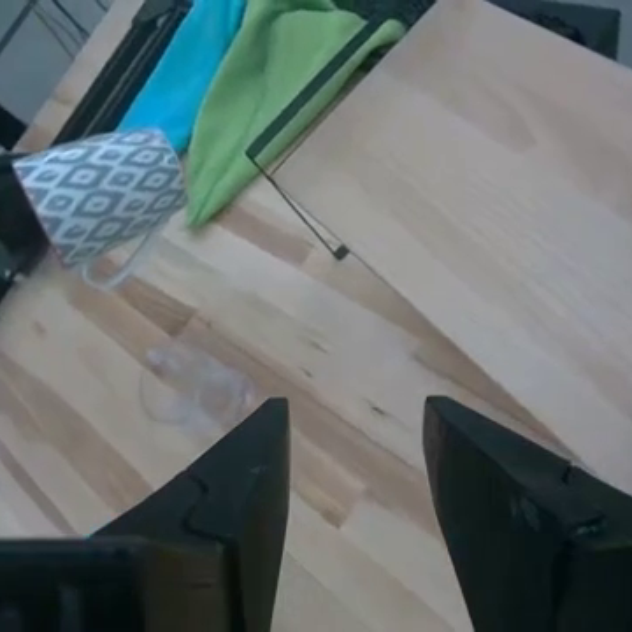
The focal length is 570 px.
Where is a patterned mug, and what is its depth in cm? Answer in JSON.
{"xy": [102, 181], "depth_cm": 38.4}
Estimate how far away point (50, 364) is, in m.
0.687
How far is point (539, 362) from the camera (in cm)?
31.5
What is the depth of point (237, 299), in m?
0.599
